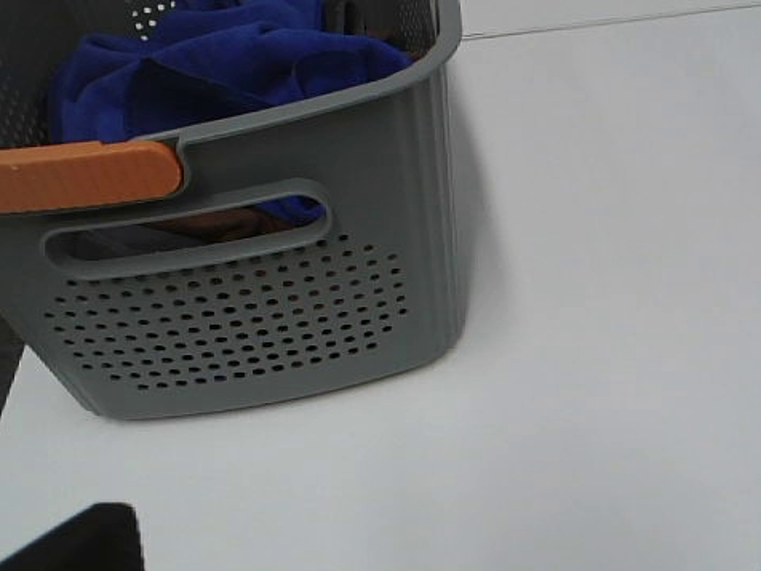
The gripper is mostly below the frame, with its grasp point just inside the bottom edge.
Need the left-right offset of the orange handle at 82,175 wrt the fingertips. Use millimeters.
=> left by 137 mm
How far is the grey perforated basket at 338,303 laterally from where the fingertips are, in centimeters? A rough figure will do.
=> left by 5 cm
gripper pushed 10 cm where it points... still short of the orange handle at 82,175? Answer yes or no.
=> yes
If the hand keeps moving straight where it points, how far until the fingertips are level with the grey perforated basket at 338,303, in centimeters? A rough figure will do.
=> approx. 27 cm
